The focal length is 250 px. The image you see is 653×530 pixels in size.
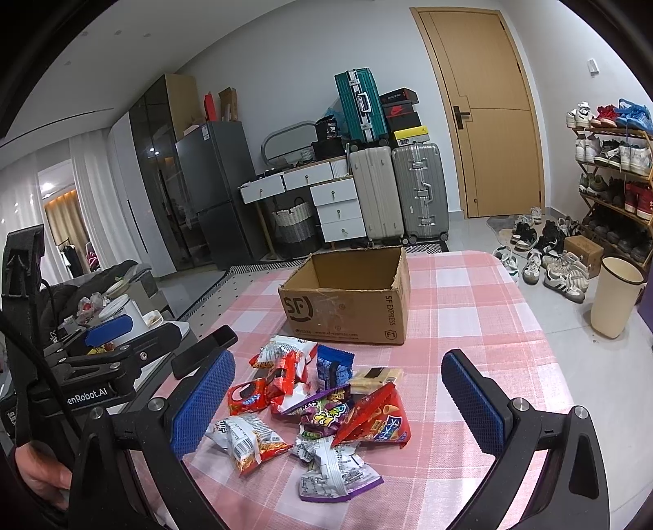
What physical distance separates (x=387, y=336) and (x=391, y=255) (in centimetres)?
16.5

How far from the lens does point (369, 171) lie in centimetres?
167.8

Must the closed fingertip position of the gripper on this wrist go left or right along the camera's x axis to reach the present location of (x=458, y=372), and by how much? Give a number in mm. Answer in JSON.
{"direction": "right", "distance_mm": 49}

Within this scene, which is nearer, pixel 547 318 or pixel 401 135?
pixel 547 318

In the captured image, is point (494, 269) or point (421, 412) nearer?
point (421, 412)

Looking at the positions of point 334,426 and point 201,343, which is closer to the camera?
point 334,426

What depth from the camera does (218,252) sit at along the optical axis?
2.35 meters

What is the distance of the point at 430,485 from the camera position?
0.18 m

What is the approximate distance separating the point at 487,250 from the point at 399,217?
0.70 metres

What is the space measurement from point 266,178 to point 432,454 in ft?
6.82

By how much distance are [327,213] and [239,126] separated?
1394mm

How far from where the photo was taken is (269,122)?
203.4 centimetres

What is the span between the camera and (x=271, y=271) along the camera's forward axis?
2.07 metres

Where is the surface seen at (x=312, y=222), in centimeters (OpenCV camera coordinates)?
(-22.1, -52.0, 212.7)

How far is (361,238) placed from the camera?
79.18 inches

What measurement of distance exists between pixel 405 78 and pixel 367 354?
7.613ft

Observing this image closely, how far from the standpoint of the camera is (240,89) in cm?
187.6

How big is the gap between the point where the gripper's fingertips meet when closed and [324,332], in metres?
0.29

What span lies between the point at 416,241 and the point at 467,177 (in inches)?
34.55

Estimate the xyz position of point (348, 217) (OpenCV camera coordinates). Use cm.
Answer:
(8.1, -50.7, 191.5)

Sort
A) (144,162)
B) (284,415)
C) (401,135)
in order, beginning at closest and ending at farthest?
1. (284,415)
2. (401,135)
3. (144,162)

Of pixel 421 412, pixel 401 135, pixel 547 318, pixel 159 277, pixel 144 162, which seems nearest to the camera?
pixel 421 412

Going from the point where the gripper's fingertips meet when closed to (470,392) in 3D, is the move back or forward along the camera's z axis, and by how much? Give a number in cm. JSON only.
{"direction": "back", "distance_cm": 4.9}

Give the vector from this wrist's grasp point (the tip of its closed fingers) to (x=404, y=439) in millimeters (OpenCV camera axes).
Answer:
(70, 133, 97)

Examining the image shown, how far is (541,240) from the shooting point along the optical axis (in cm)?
122.0

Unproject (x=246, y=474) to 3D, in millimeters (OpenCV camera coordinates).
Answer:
(-113, 237, 227)

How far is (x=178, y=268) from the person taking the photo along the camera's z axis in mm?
2786
